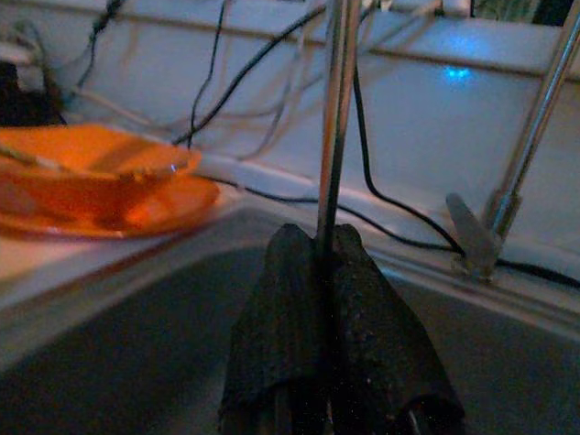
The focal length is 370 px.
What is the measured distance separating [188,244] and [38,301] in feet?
0.412

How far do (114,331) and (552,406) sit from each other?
350 mm

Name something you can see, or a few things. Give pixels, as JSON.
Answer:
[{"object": "fork", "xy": [336, 107]}]

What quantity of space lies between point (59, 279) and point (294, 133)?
0.290m

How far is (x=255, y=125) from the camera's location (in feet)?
1.498

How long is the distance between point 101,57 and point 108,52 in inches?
0.67

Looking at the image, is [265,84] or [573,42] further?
[265,84]

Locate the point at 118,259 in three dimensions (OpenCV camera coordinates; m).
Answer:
(-0.134, 0.033, 0.286)

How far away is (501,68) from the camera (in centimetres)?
33.7

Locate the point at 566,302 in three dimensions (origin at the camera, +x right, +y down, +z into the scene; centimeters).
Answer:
(25.3, 7.8, 33.8)

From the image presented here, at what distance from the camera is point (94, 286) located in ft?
0.815

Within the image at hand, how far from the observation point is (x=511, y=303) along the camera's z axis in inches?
12.83

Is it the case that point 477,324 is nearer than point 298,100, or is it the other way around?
point 477,324

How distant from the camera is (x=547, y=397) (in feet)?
1.014

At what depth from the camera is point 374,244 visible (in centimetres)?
39.0

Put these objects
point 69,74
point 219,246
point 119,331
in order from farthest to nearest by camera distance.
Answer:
1. point 69,74
2. point 219,246
3. point 119,331

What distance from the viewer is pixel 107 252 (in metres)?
0.292

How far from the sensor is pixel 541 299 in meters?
0.335
